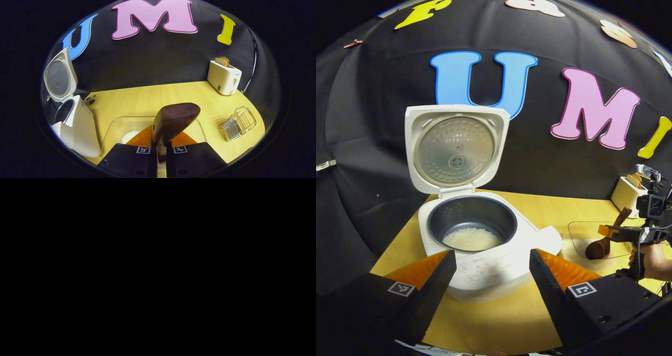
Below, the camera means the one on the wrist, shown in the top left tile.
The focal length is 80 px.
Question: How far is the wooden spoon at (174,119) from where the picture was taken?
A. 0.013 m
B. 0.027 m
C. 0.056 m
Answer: C

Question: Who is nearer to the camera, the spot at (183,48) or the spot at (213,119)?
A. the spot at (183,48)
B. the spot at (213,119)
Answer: B

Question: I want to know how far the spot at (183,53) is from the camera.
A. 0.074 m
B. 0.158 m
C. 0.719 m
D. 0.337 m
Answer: D

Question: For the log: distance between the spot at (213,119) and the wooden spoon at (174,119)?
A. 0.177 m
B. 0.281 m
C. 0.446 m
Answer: B

